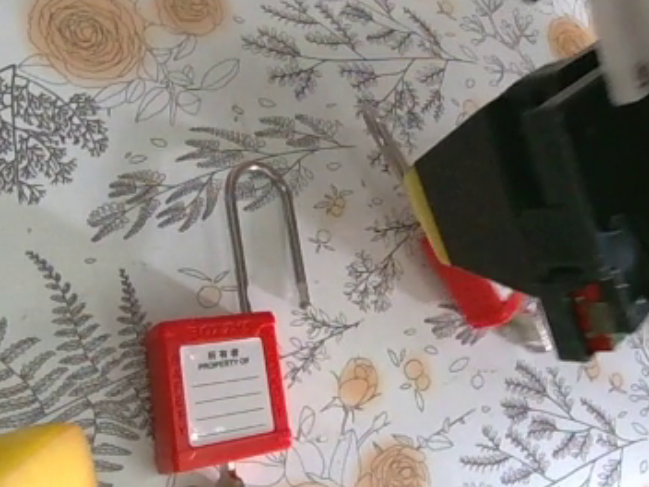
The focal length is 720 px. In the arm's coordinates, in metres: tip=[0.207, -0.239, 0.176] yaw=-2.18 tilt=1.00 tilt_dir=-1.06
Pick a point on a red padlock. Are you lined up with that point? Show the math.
Red padlock: pixel (216, 386)
Where the gripper would land if lowered straight down: (126, 484)
Gap right in the image ≈ 0.019 m
Gap up in the image ≈ 0.028 m
Image right, in the arm's axes = (cos(yaw), sin(yaw)) = (cos(-2.18), sin(-2.18)) = (-0.572, -0.820)
Image up, in the arm's axes = (-sin(yaw), cos(yaw)) = (0.820, -0.572)
Move = gap right · image right + gap up · image up = 0.019 · (-0.572, -0.820) + 0.028 · (0.820, -0.572) = (0.012, -0.032) m
New position = tip + move = (0.207, -0.239) + (0.012, -0.032) = (0.219, -0.271) m
Distance to move = √(0.012² + (-0.032)²) = 0.034 m
Lined up (within 0.02 m)? 0.034 ≥ 0.02, so no
